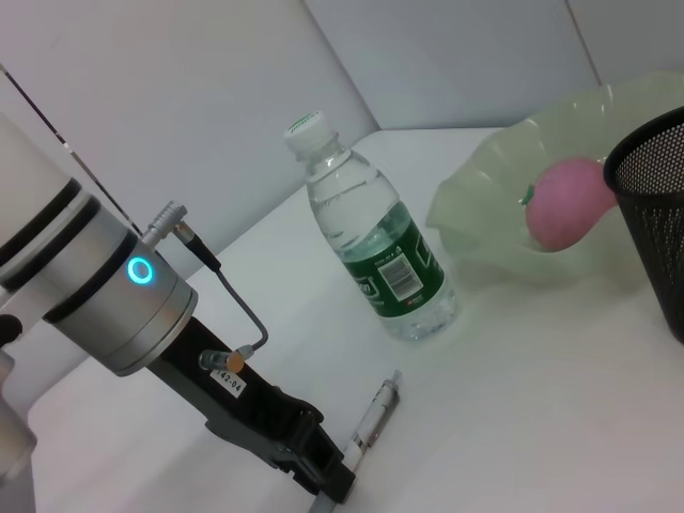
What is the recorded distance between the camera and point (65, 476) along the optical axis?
0.599 metres

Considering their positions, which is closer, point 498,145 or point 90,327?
point 90,327

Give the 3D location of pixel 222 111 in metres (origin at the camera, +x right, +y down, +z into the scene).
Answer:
(-0.168, -0.196, 0.866)

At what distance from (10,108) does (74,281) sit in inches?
22.18

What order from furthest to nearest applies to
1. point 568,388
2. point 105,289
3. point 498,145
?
point 498,145 → point 568,388 → point 105,289

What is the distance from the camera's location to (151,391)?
2.126 feet

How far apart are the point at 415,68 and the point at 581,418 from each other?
0.533 m

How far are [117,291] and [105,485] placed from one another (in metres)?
0.313

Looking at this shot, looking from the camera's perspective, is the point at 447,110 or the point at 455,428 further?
the point at 447,110

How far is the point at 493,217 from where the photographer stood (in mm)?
521

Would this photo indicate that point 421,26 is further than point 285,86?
No

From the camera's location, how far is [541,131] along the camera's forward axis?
0.541 m

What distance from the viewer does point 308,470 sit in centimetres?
36.1

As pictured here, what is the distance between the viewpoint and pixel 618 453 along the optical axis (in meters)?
0.316

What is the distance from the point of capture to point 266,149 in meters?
0.904

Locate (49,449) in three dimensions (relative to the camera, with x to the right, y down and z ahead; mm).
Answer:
(-304, 194, 664)

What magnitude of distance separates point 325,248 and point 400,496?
0.370 metres

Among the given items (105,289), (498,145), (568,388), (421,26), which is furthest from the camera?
(421,26)

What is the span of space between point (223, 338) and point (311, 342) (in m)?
0.138

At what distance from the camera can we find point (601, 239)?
0.384m

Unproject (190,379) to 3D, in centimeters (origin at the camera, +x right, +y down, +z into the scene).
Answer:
(-8.0, 6.2, 33.0)

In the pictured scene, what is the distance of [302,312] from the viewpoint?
0.610m

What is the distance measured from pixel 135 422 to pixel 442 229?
350mm
